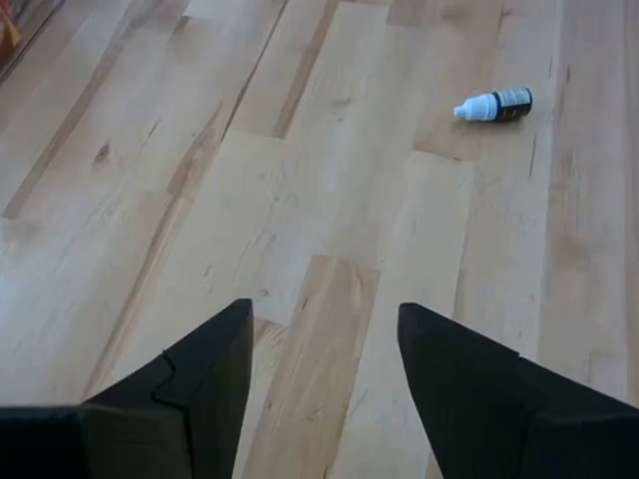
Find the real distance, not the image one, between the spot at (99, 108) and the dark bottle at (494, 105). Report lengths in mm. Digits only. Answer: 292
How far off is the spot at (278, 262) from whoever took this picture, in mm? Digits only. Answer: 265
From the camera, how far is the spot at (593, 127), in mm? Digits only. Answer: 305
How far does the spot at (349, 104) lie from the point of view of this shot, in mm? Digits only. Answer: 321
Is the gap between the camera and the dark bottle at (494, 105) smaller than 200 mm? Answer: no
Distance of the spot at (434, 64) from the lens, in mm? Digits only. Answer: 335
